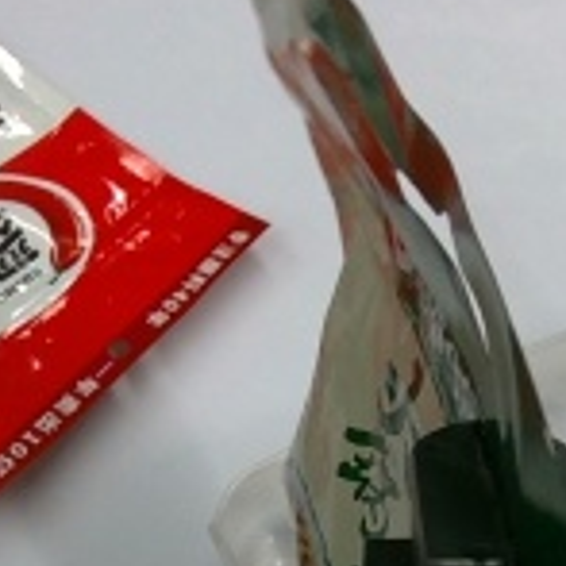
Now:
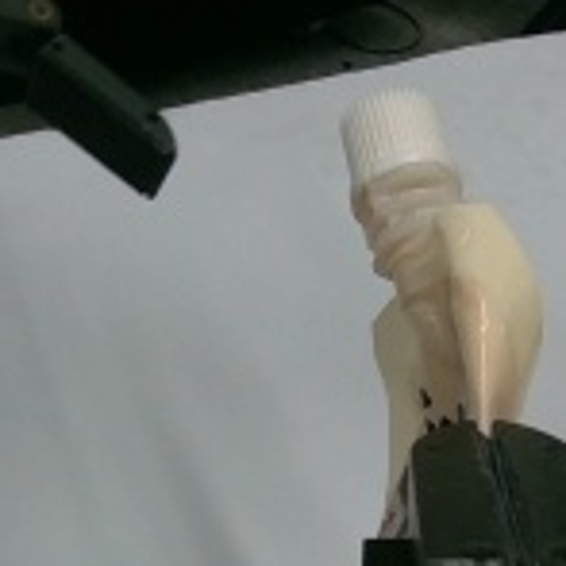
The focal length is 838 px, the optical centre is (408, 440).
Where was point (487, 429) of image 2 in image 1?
moved
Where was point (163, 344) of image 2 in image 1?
out of view
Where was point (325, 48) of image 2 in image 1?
out of view
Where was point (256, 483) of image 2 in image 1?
out of view
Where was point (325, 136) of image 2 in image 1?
out of view
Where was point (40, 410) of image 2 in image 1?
out of view
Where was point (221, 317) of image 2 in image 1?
out of view
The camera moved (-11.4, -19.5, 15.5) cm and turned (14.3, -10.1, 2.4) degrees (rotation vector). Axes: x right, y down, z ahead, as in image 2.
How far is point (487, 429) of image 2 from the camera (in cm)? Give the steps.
Same point in image 1: it moved, so can't triangulate
Estimated depth ≈ 11.5 cm
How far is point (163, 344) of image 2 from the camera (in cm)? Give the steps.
Same point in image 1: out of view, so can't triangulate
Estimated depth ≈ 35.9 cm
